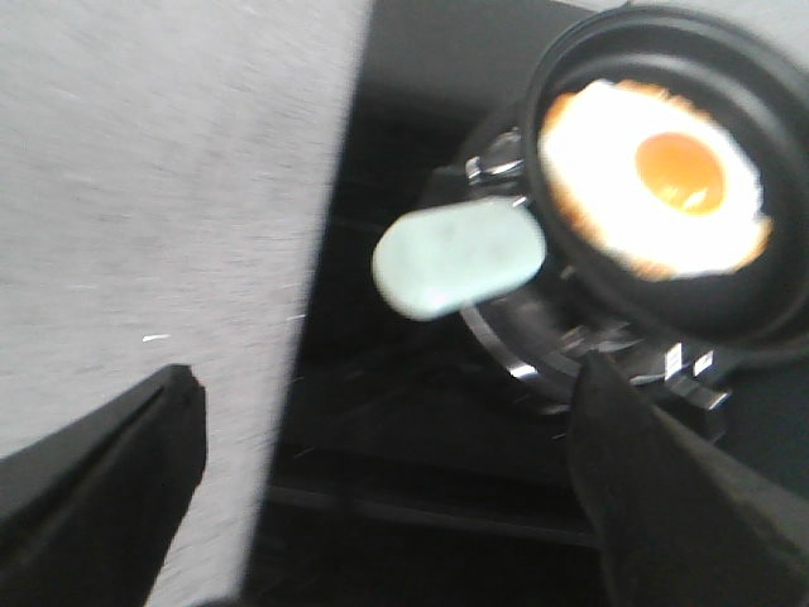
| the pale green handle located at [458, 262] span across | 3.5 centimeters |
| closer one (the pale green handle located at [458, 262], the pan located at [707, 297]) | The pale green handle |
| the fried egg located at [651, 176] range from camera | 27.6 centimeters |
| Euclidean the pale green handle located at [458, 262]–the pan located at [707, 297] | 13.6 centimeters |
